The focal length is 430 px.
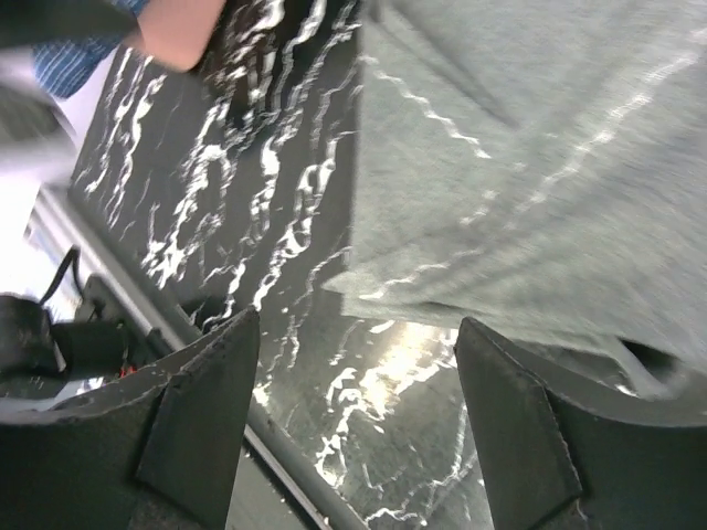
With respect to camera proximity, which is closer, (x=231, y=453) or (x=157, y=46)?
(x=231, y=453)

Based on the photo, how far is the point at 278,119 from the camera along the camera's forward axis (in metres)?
0.375

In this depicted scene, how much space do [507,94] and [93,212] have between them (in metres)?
0.500

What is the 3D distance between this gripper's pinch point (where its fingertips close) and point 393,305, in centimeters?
13.7

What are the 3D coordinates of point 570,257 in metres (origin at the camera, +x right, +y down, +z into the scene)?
(0.112, -0.006, 0.226)

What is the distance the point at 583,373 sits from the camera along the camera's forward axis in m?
0.240

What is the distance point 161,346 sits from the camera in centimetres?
44.2

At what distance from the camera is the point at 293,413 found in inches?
13.71

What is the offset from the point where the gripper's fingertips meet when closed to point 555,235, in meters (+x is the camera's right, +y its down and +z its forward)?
(0.109, -0.038, 0.085)

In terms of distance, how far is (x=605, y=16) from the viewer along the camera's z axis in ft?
0.792

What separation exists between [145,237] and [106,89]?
0.215 m

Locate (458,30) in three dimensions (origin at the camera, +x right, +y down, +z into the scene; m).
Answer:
(0.068, -0.161, 0.288)

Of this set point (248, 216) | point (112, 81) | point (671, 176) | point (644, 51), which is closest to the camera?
point (671, 176)

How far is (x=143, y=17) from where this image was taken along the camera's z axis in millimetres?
362

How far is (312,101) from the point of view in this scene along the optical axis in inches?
14.01

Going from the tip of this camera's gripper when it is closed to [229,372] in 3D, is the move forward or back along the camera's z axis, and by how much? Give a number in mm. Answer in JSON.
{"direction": "back", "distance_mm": 32}

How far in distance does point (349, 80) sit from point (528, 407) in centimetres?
30.9

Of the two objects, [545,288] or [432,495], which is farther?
[432,495]

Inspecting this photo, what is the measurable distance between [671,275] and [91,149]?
616mm

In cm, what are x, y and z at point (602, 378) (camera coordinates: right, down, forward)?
(13.4, 5.9, 23.4)

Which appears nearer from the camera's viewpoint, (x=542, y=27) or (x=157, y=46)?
(x=542, y=27)

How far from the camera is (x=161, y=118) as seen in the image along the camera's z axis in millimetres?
467

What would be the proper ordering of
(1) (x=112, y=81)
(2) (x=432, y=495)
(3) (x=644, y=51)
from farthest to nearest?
(1) (x=112, y=81) > (2) (x=432, y=495) > (3) (x=644, y=51)

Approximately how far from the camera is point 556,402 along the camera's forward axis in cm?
7.7

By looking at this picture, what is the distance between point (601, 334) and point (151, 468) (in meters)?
0.203

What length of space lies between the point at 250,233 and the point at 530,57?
10.06 inches

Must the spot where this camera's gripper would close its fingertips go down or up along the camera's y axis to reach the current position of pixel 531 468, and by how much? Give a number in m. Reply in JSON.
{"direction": "down", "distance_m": 0.020}
